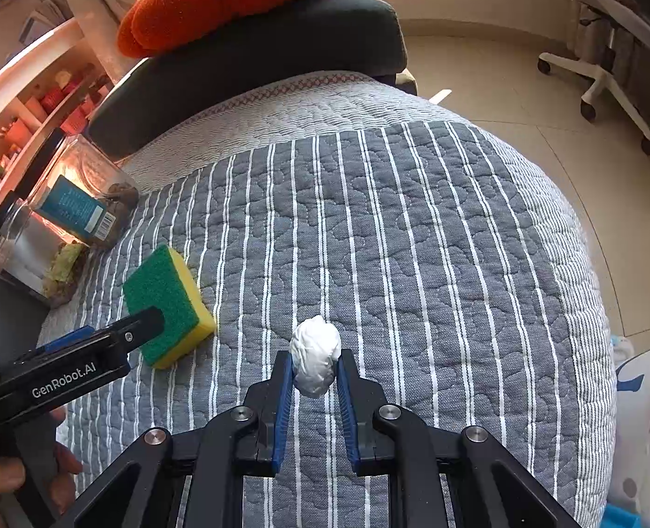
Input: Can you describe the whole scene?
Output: A rounded surface covered with a grey and white striped quilt fills most of the view, and a black gripper reaches in from the bottom with a small white crumpled ball between its tips. To the left are a two-coloured sponge, a pair of clear jars and part of someone's hand by a tool labelled GenRobot. Behind them are a dark cushion with something orange on it, lit shelves holding reddish items, and a tiled floor with the wheeled base of a chair.
Input: Need depth of the crumpled white paper ball at (317, 361) from the camera. Give it in meters. Reply in plain English.
Output: The depth at the crumpled white paper ball at (317, 361) is 0.123m.
Input: What's the camera depth reading for the sponge at (169, 306)? Give it in meters. Reply in plain English.
Output: In camera coordinates, the sponge at (169, 306) has a depth of 0.185m.
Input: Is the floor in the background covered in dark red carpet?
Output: No, it's pale beige tile.
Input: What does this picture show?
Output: A black gripper with blue-lined jaws is closing in on a crumpled white ball on a grey and white striped quilted cover, with a green and yellow sponge and two clear jars off to the left.
